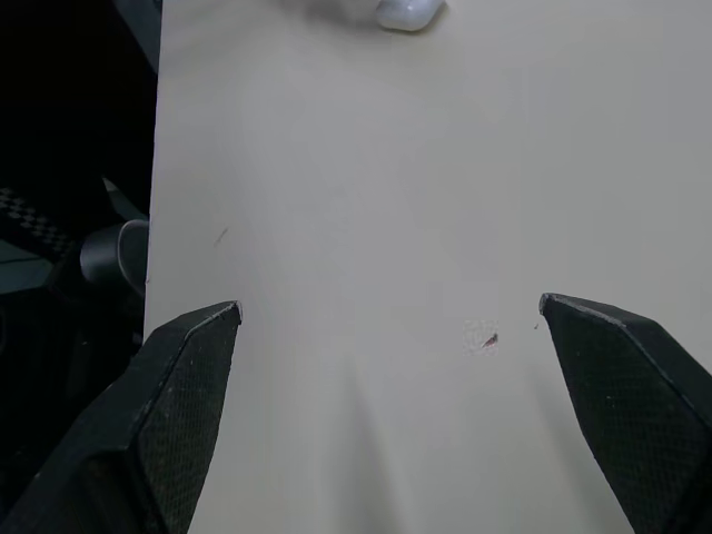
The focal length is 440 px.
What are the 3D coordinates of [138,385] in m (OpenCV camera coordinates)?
(-0.032, 0.017, 0.063)

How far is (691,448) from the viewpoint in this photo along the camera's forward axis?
0.059 m

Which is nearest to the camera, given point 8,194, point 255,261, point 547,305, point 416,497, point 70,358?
point 547,305

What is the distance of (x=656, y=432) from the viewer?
64mm

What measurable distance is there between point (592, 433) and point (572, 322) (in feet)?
0.072

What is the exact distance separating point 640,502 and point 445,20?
329 mm

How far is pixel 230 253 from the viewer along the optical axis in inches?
9.29

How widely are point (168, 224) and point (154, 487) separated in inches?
8.73

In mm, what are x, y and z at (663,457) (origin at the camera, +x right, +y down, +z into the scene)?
(45, 28, 63)

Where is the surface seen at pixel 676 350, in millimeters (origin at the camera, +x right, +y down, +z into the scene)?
(51, 13, 68)

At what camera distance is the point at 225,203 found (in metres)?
0.256

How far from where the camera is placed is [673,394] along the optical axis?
0.200 feet

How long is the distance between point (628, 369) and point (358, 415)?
0.126 metres

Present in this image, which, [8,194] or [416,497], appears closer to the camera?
[416,497]

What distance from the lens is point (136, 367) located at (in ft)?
0.219

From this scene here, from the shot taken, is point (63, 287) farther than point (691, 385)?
Yes

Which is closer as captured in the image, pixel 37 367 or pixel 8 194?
pixel 37 367

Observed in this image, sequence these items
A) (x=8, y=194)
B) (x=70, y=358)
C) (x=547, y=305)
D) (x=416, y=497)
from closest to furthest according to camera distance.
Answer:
(x=547, y=305)
(x=416, y=497)
(x=70, y=358)
(x=8, y=194)

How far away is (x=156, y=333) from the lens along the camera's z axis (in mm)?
76

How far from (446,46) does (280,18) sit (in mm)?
140

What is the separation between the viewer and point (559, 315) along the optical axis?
0.096m

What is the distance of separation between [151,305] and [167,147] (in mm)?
124

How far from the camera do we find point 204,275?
0.758 ft
